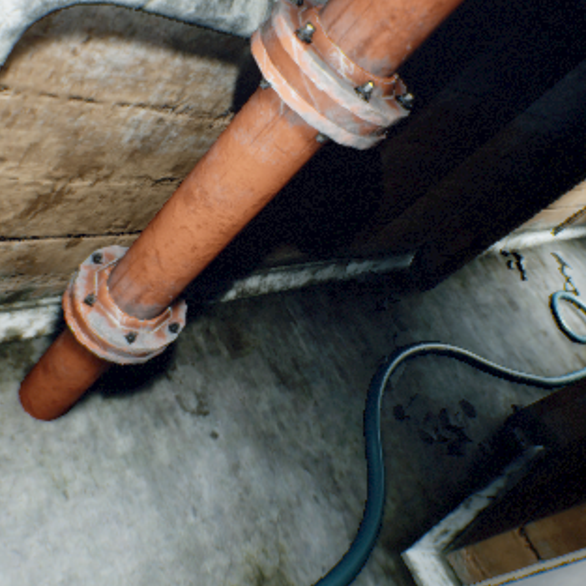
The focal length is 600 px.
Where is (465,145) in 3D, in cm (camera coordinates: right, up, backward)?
(94, 83, -329)

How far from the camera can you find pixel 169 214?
1.62 meters

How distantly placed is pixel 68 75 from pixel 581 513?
2.62 m

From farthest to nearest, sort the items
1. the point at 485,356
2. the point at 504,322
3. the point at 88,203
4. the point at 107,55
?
the point at 504,322, the point at 485,356, the point at 88,203, the point at 107,55

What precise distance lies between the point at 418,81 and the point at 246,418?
1751mm

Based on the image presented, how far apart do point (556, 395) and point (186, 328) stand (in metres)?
2.69

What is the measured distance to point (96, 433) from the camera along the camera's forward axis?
2.45m

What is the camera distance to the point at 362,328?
4.05 m

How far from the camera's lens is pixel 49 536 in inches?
84.5

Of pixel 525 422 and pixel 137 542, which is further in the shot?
pixel 525 422

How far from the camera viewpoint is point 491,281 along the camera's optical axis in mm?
5837

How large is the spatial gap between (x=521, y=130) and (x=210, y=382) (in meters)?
2.31

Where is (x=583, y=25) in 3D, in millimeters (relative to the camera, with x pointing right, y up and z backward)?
(1293, 1211, -2656)

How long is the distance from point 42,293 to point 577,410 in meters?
3.55

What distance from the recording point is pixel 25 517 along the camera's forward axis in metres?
2.12

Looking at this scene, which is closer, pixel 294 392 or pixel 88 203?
pixel 88 203

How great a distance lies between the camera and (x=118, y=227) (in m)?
2.20

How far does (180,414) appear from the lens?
2763mm

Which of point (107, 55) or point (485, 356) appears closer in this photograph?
point (107, 55)

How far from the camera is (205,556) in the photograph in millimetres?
2491

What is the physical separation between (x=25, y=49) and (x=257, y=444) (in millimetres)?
2150

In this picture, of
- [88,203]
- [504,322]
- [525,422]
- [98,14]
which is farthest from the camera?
[504,322]

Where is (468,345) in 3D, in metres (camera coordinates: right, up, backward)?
(1.36, -0.38, -4.85)
